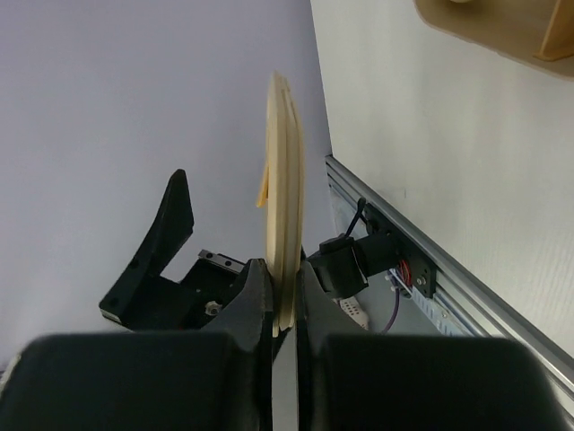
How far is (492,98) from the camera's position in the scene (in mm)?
292

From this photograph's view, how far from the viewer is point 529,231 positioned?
29.9cm

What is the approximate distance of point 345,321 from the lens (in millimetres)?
83

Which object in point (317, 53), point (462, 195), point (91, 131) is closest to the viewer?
point (462, 195)

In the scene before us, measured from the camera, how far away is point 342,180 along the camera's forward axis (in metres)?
0.736

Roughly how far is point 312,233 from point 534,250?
0.614 metres

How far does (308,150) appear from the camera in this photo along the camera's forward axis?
0.786 metres

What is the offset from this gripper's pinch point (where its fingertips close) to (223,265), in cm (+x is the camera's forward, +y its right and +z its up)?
(16.8, -5.9, -2.2)

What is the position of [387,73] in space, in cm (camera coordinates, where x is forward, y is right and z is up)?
(43.8, 12.1, 18.3)

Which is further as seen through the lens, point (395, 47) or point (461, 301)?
point (461, 301)

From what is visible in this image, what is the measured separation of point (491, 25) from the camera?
0.246m

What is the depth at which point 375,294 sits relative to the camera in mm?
770

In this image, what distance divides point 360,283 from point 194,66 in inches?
18.87

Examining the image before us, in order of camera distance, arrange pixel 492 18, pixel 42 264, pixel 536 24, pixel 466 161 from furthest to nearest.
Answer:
pixel 42 264 → pixel 466 161 → pixel 492 18 → pixel 536 24

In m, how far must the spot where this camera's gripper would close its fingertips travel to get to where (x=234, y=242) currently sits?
0.716

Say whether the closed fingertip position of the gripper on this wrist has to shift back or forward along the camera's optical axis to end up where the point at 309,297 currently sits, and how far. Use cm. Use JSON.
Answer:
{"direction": "back", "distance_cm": 4.9}

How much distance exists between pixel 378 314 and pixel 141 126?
630mm

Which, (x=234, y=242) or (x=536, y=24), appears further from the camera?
(x=234, y=242)

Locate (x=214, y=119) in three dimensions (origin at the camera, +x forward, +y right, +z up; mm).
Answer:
(694, -150, 197)

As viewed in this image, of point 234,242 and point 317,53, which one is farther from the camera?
point 234,242

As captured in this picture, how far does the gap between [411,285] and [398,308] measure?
0.116 m

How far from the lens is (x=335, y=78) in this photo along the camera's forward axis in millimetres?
599

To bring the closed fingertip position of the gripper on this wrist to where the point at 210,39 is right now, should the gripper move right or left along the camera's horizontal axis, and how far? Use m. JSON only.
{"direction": "left", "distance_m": 0.141}

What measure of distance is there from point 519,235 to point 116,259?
76.1cm

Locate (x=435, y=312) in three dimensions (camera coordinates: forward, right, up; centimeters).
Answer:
(51.7, 21.4, -13.7)

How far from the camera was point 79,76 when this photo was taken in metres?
0.592

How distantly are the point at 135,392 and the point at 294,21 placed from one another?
0.722 meters
